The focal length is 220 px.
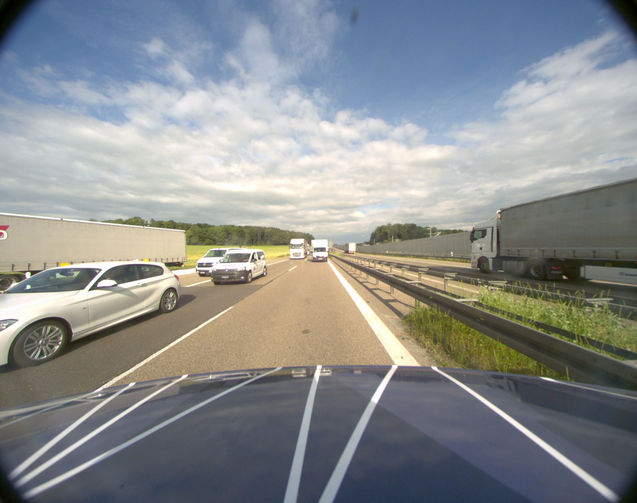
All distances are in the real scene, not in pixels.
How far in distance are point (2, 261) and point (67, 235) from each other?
3031 mm

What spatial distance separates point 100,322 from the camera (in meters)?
4.11

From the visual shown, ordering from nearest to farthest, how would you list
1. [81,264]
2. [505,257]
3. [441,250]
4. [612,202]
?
[612,202] < [505,257] < [81,264] < [441,250]

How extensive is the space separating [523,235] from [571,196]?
2.83 meters

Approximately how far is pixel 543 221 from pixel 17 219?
89.9 ft

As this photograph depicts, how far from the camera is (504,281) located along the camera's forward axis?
1181 cm

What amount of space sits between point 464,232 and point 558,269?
32.0 metres

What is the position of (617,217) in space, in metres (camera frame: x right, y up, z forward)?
(10.73, 1.30, 8.06)

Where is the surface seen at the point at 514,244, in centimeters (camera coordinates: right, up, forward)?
(1085, 51, 1243)

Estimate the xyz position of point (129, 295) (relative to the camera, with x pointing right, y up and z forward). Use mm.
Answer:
(-4036, -882, 4741)

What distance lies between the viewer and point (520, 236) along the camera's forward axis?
1210 cm

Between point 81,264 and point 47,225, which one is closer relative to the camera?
point 47,225

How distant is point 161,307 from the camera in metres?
5.74

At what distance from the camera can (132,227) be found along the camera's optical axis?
17.9 m

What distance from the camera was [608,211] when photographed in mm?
8328

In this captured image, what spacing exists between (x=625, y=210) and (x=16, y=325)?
52.0ft

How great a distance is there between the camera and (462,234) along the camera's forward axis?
39.1 meters

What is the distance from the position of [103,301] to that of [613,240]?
1536cm

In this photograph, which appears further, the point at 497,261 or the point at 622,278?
the point at 497,261

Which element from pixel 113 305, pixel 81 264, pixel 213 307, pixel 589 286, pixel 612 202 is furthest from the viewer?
pixel 81 264

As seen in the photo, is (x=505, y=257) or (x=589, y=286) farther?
(x=505, y=257)

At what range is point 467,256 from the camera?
106 feet

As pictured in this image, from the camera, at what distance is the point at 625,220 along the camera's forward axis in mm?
7858
